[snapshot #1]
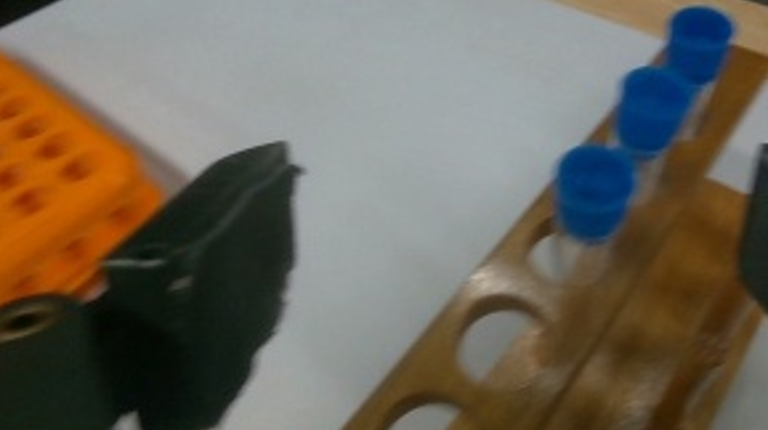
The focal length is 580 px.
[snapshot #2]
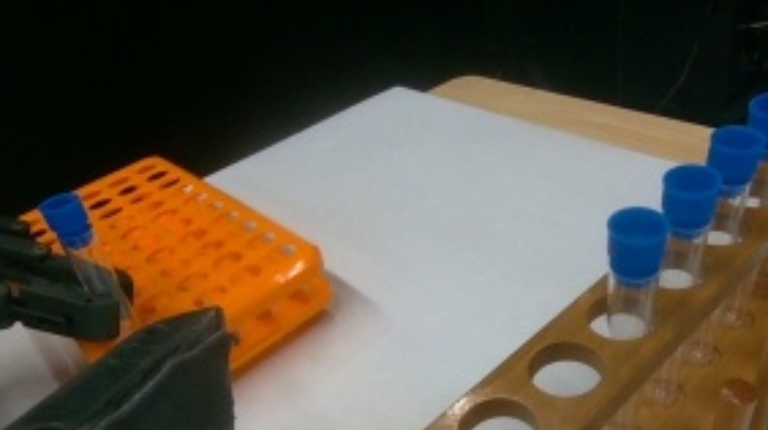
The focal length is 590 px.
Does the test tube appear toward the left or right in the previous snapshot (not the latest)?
Right
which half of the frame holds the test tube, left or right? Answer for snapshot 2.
Left
